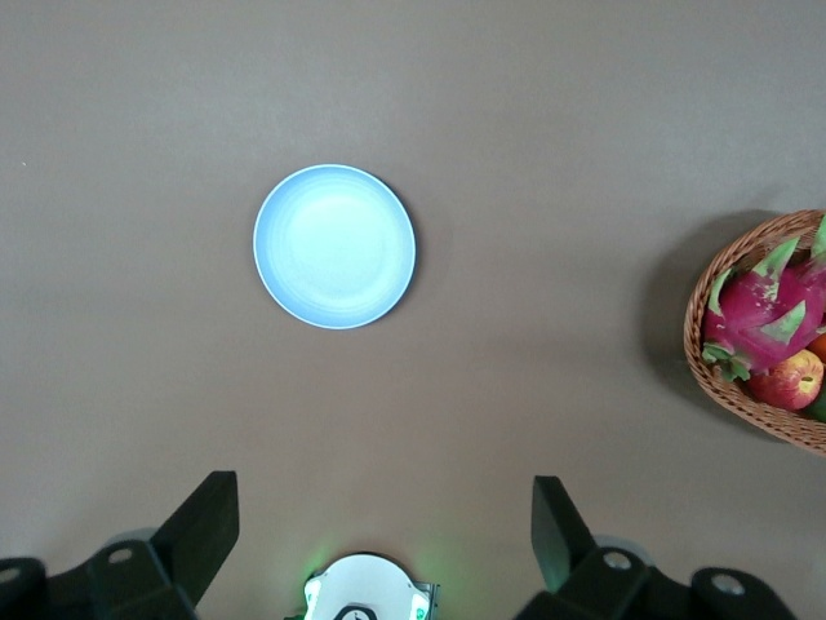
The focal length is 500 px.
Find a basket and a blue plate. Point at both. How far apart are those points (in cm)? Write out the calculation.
Basket: pixel (802, 432), depth ≈ 59.3 cm
Blue plate: pixel (333, 244), depth ≈ 61.4 cm
Difference in the image plane ≈ 60.7 cm
Depth difference = 61.4 - 59.3 = 2.1 cm
Straight-line distance = sqrt(difference in the image plane^2 + depth difference^2) = sqrt(60.7^2 + 2.1^2) = 60.7 cm
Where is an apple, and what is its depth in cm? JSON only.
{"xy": [790, 386], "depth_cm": 54.5}
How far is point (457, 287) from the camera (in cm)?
62.4
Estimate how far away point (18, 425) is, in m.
0.72
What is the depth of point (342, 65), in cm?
57.0
